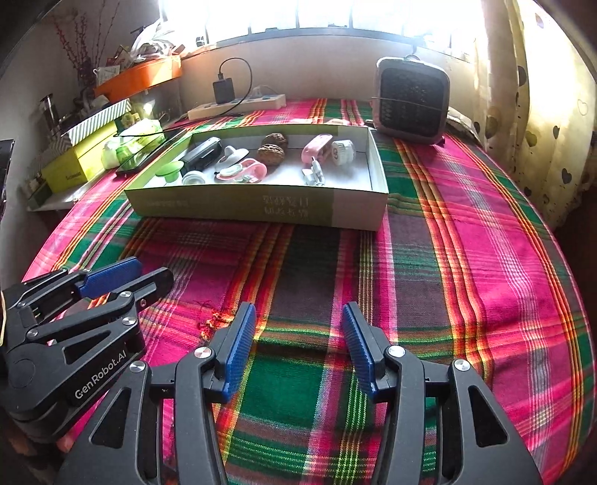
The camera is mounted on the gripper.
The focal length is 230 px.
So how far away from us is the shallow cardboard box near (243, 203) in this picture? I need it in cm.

16.7 cm

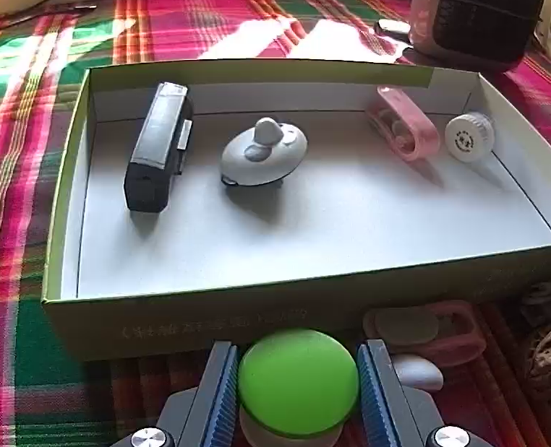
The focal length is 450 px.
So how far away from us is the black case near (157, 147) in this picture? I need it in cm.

17.7 cm

